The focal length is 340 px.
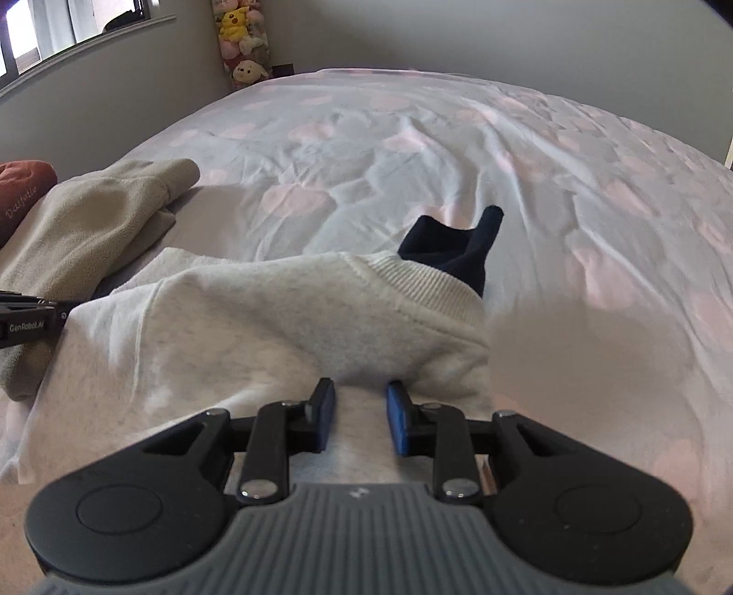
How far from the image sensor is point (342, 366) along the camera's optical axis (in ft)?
0.443

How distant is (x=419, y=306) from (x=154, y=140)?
0.749 meters

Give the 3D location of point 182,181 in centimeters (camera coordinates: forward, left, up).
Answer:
(32.3, 19.6, 13.8)

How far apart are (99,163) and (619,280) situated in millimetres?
1672

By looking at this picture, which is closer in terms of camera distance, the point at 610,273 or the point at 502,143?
the point at 610,273

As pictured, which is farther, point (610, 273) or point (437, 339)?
point (610, 273)

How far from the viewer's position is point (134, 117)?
111.8cm

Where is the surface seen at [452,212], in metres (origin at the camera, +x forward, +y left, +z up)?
(0.283, -0.080, 0.082)

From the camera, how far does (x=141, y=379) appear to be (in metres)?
0.131

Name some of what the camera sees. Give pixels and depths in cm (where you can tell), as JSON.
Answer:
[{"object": "light grey sweatshirt", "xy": [274, 330], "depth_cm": 14.0}, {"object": "dark navy garment", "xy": [458, 247]}]

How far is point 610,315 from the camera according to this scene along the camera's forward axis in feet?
0.668

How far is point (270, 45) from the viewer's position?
1434 millimetres

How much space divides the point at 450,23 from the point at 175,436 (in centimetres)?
169.6

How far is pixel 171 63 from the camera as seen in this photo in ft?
3.767

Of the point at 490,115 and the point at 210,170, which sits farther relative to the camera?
the point at 490,115

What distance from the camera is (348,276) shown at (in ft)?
0.441

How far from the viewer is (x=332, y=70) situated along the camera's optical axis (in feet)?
2.562

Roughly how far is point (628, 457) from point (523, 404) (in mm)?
80
